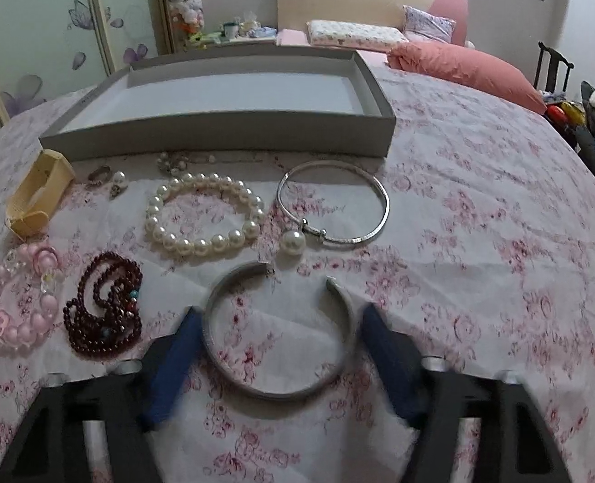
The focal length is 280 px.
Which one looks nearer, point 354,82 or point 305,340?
point 305,340

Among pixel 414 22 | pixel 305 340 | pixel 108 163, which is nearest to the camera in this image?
pixel 305 340

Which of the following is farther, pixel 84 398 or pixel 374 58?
pixel 374 58

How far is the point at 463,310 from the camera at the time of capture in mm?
123

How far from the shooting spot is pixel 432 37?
1.444 m

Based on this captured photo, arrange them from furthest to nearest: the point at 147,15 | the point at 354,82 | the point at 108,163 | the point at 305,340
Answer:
the point at 147,15, the point at 354,82, the point at 108,163, the point at 305,340

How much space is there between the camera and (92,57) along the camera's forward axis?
91.4cm

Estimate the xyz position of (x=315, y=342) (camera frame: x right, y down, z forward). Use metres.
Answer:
(0.008, 0.044, 0.116)

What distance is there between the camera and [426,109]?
26.4cm

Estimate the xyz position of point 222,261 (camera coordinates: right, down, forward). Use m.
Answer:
(-0.038, 0.010, 0.140)

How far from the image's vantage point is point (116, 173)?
0.549 feet

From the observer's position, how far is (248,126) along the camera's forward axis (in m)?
0.179

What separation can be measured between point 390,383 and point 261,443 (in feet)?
0.182

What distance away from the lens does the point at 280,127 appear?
17.9 cm

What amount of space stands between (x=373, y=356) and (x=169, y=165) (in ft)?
0.591

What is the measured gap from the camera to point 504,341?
11.1cm

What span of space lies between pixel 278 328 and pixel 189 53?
367 mm

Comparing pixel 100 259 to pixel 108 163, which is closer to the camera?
pixel 100 259

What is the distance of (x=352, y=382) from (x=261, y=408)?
3.9 centimetres

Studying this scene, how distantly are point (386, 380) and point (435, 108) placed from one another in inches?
11.94

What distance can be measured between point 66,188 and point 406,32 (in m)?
2.155

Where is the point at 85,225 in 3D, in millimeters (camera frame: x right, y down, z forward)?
(-145, -11, 152)

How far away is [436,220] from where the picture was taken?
16.1cm
